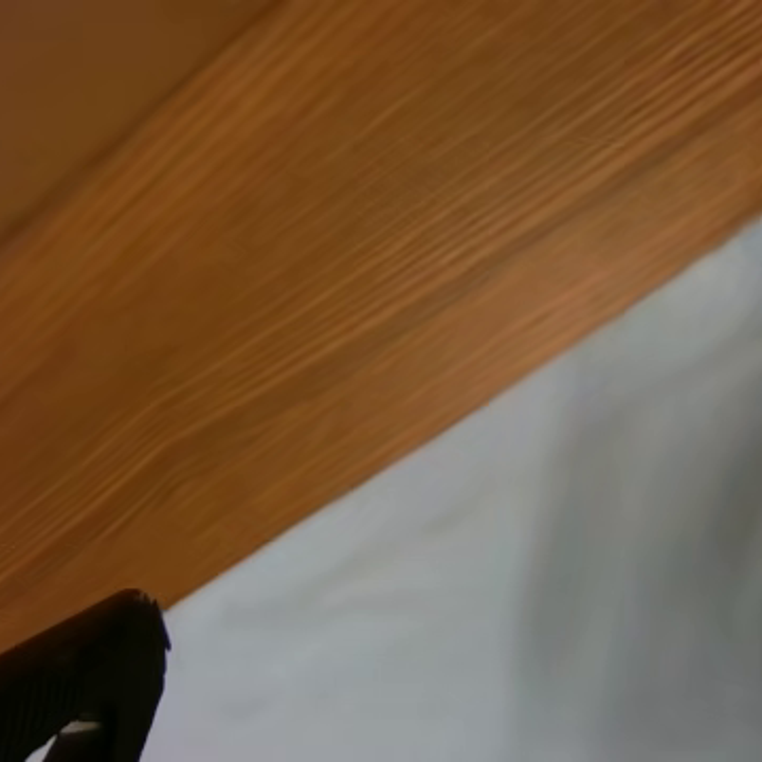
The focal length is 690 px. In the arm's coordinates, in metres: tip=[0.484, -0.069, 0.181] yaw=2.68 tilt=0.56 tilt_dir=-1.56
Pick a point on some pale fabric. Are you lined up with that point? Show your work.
Pale fabric: at (538, 602)
Spot straight below the gripper: (614, 493)
Gap right in the image ≈ -0.031 m
Gap up in the image ≈ -0.046 m
Image right, in the arm's axes = (cos(yaw), sin(yaw)) = (cos(2.68), sin(2.68)) = (-0.895, 0.445)
Image up, in the arm's axes = (-sin(yaw), cos(yaw)) = (-0.445, -0.895)
Move = gap right * image right + gap up * image up = -0.031 * (-0.895, 0.445) + (-0.046) * (-0.445, -0.895) = (0.048, 0.027) m
Goal = tip + move = (0.484, -0.069) + (0.048, 0.027) = (0.532, -0.042) m
Length of the move = sqrt(0.048^2 + 0.027^2) = 0.055 m
Lined up (within 0.02 m)? 0.055 >= 0.02, so no
